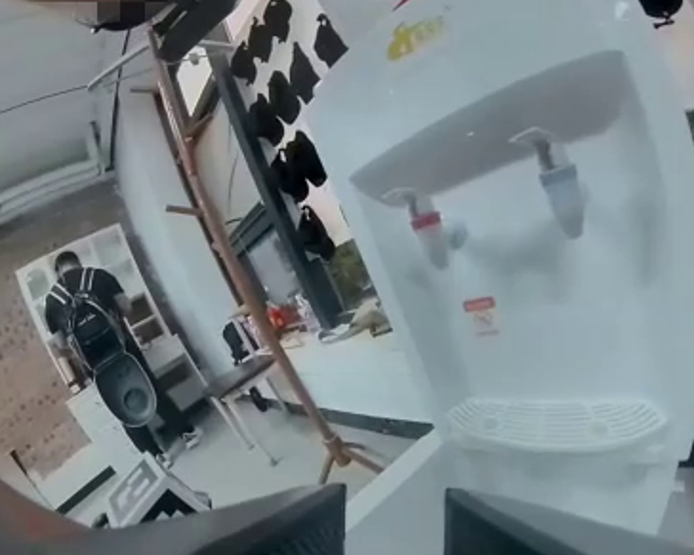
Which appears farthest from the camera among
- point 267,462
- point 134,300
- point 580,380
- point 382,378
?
point 134,300

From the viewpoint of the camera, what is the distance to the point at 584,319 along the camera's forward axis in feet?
0.66

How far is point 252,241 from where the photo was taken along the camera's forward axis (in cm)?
179.0

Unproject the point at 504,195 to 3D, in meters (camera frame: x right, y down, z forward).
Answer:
(0.129, -0.075, 0.227)

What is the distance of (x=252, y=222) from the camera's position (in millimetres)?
1659

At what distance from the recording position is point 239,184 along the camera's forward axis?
164.4cm

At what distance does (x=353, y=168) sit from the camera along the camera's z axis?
284mm

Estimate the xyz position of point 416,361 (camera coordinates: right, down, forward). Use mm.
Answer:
(79, 94, 312)

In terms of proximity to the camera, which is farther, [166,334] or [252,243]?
[166,334]

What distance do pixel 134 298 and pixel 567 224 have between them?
3.12 metres

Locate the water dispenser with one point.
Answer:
[529, 309]

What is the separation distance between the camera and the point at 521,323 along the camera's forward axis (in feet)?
0.80

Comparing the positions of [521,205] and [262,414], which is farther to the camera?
[262,414]

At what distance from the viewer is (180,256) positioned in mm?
1978

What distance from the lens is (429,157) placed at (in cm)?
23.9

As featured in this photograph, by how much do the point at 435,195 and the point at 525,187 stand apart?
8.3 cm

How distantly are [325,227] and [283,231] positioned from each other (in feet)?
0.72

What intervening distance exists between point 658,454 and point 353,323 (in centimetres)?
108.1
